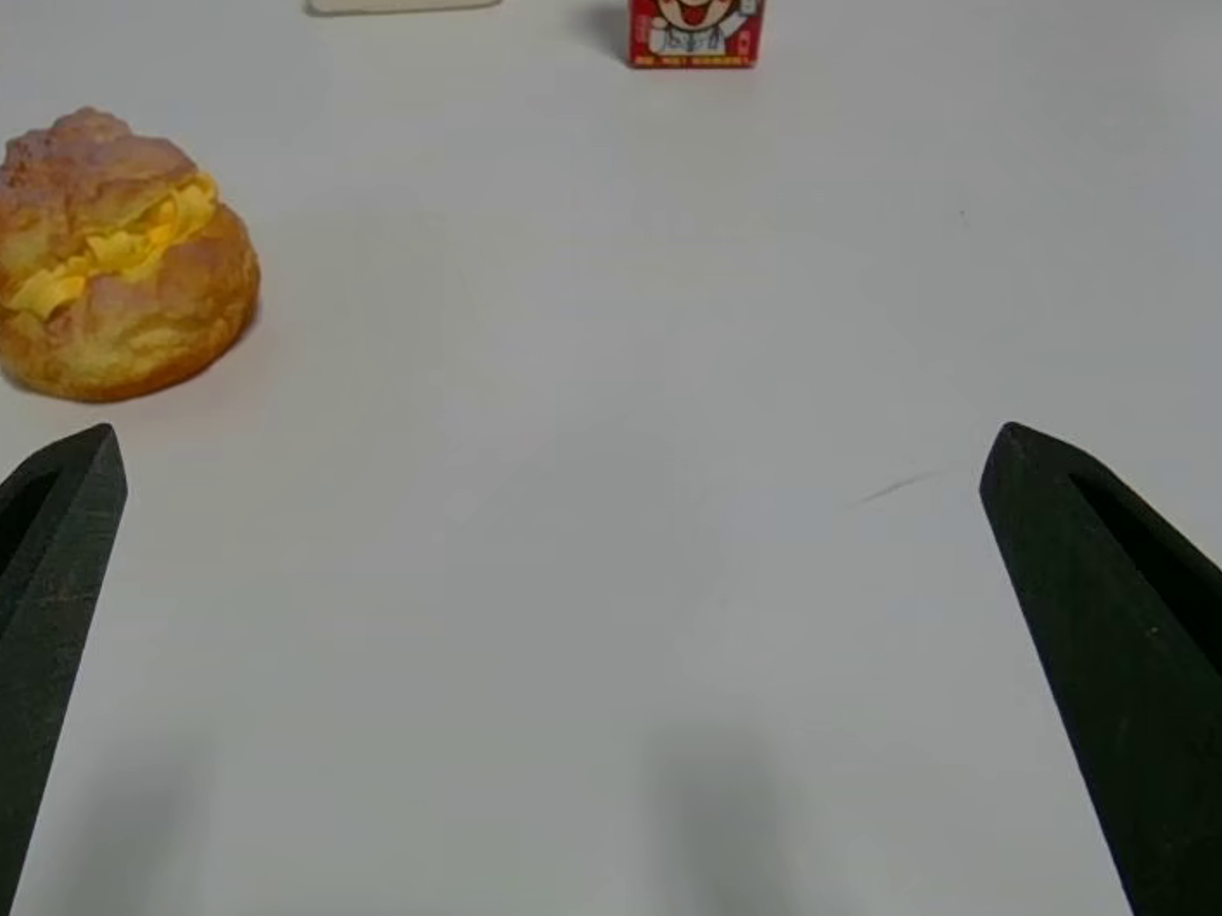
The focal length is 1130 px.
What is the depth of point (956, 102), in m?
0.412
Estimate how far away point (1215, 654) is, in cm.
9.6
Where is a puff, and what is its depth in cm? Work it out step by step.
Location: (109, 244)
Edges: (50, 128), (162, 388)
Apparent span = √((162 − 50)² + (388 − 128)²) = 283 px
Real span ≈ 7.6 cm
Depth = focal length × real span ÷ apparent span = 1130 × 7.6 ÷ 283 = 30.3 cm
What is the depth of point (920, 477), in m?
0.260
